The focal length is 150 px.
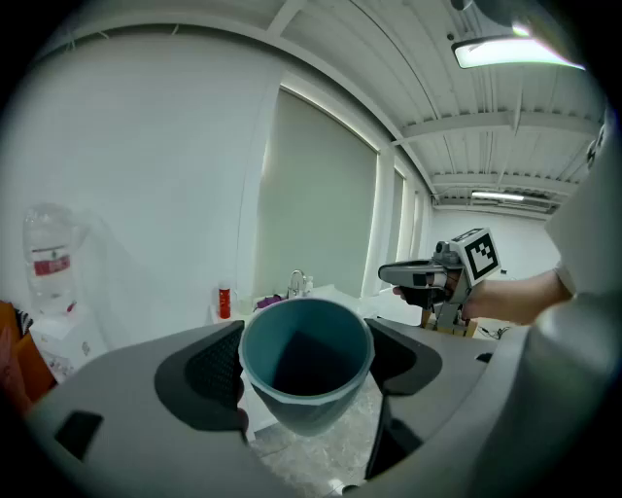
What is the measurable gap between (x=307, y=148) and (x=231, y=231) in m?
0.965

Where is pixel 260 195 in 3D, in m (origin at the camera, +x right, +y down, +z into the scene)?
(-0.349, -0.376, 0.967)

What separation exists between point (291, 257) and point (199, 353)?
1163 mm

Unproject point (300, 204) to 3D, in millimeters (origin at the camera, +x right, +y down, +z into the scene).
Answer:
(-83, -373, 1188)

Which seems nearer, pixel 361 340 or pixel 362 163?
pixel 361 340

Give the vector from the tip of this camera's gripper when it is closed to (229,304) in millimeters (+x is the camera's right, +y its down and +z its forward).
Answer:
(-454, 253, 613)

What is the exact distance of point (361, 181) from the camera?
5.504 ft

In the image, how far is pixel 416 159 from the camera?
201.9 centimetres

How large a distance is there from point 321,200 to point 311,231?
0.310 m

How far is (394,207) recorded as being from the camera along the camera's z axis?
2.358 m

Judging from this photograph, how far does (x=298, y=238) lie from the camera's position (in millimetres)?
1224

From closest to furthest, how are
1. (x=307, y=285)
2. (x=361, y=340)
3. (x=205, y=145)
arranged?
(x=361, y=340)
(x=205, y=145)
(x=307, y=285)

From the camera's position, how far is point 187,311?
0.664m

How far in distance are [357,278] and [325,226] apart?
0.938 m

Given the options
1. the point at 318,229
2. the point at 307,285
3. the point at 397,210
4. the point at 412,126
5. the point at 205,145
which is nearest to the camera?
the point at 205,145

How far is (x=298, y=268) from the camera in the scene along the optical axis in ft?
4.164

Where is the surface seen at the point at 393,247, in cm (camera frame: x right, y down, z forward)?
(153.5, -3.7, 252.5)

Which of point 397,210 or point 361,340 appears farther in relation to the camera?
point 397,210

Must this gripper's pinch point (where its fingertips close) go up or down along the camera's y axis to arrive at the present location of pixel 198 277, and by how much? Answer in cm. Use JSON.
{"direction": "down", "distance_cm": 10.4}

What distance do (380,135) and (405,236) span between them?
1946mm

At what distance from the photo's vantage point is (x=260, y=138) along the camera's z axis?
0.767m

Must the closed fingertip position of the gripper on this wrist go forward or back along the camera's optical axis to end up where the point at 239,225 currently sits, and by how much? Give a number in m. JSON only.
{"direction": "forward", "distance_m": 0.684}

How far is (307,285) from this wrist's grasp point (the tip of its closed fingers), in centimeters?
101.4

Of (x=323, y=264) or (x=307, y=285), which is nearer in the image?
(x=307, y=285)

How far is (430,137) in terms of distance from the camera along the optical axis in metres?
1.399

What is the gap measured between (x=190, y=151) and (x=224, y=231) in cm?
48.5

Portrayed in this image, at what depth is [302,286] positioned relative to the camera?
1082 mm
